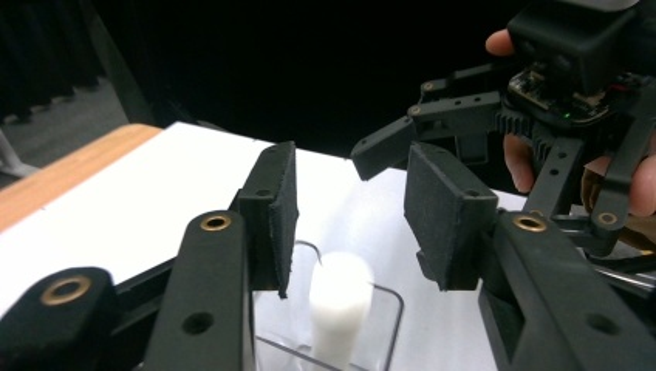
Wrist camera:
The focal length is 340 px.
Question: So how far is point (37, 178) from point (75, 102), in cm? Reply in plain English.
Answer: Somewhere around 209.9 cm.

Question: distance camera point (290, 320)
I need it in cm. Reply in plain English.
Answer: Estimated at 24.5 cm.

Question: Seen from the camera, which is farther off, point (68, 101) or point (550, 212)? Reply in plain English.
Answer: Point (68, 101) lies farther out.

